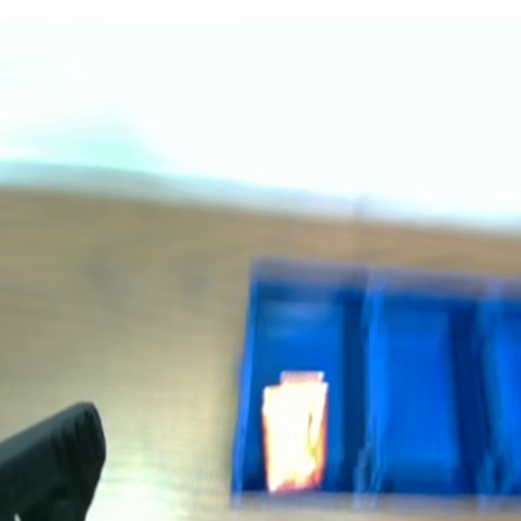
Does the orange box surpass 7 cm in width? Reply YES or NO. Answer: NO.
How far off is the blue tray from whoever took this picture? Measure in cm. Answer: 40.7
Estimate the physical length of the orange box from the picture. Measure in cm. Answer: 9.9
